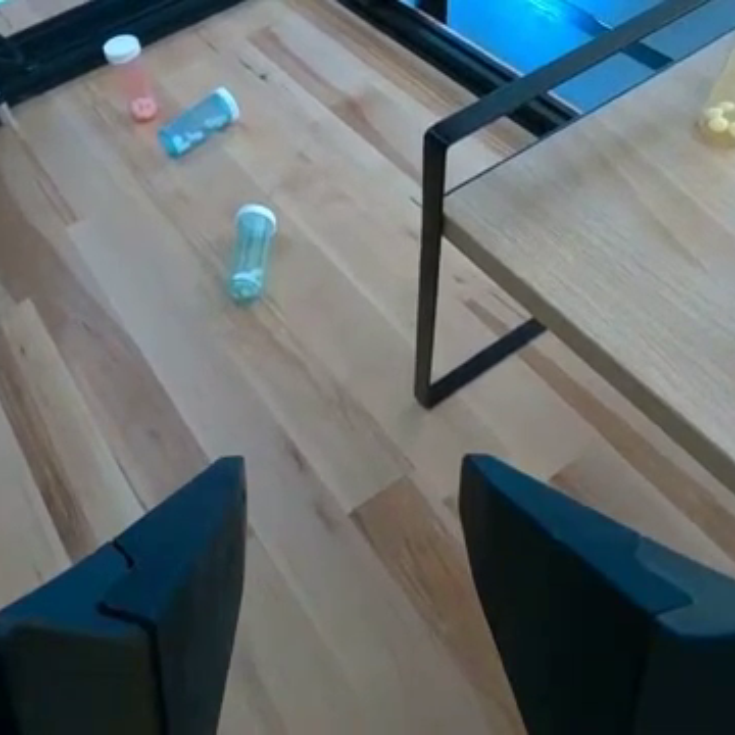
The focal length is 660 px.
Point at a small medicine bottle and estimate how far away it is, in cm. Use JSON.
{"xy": [121, 50], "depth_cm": 49.4}
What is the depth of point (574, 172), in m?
0.251
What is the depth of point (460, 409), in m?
0.365
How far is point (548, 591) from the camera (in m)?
0.077
